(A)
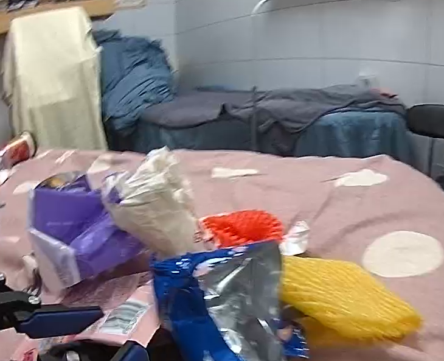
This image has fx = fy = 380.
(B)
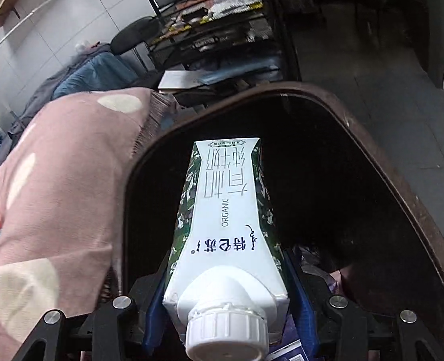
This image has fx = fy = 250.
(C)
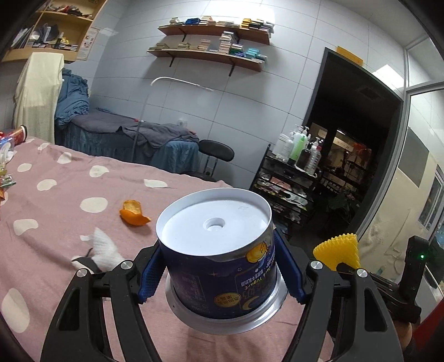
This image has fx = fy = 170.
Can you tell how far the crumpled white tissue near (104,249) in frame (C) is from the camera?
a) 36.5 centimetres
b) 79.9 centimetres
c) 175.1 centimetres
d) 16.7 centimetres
d
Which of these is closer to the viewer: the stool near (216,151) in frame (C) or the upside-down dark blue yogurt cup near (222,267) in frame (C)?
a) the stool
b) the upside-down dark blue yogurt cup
b
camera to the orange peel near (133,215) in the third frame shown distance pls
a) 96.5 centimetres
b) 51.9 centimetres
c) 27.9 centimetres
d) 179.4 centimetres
c
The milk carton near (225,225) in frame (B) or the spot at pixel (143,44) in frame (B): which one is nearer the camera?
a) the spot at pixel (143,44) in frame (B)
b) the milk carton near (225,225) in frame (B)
b
